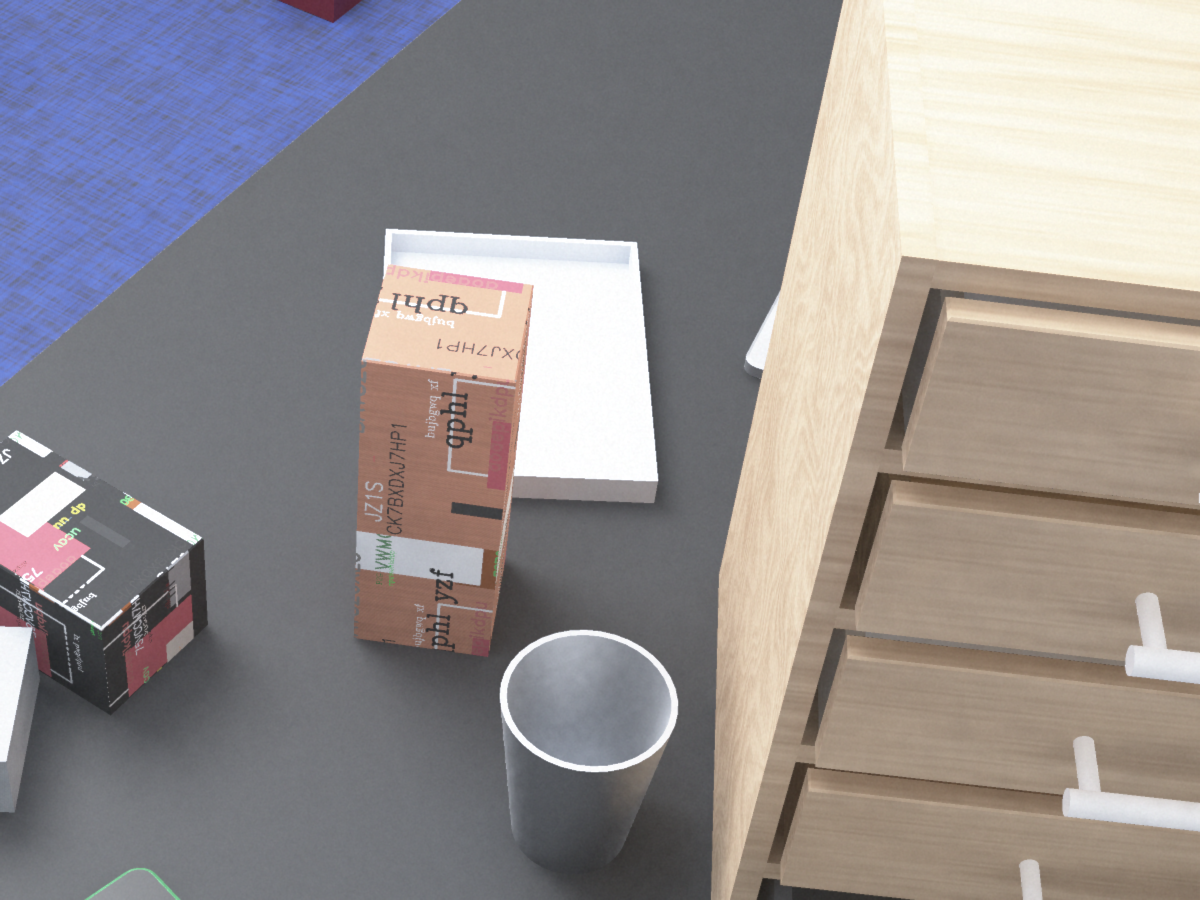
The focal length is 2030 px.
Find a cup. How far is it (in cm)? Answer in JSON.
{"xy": [583, 724], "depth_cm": 100.2}
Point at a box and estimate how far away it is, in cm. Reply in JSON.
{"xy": [438, 456], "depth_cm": 97.7}
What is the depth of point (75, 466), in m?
1.052
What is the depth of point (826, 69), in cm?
150.9
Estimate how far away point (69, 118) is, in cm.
263.5
